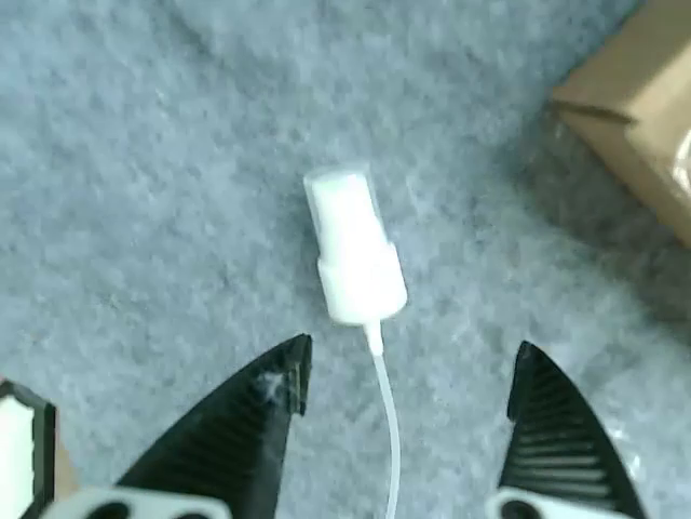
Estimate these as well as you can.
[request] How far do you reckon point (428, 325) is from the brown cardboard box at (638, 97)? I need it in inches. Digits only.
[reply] 3.5
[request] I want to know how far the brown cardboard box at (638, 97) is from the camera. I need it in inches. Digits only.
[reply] 3.4
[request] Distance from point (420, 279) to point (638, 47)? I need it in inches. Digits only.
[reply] 3.1
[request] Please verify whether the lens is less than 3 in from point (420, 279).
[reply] no
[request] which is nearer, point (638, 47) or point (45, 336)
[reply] point (638, 47)
